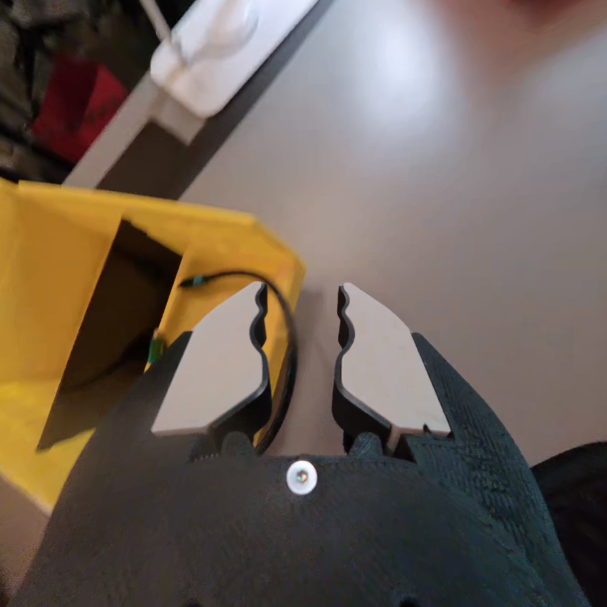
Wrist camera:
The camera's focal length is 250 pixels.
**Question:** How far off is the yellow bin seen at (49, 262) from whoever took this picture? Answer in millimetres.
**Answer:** That's 282 millimetres.

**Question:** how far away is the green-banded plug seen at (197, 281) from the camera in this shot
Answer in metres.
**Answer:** It's about 0.255 metres away.

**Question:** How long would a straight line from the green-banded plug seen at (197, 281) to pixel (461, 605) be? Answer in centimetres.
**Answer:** Somewhere around 26.2 centimetres.

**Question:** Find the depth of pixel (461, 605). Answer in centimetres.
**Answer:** It's 3.6 centimetres away.

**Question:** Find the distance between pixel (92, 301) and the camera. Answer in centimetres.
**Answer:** Somewhere near 20.7 centimetres.

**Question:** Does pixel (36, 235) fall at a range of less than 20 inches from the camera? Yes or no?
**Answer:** Yes

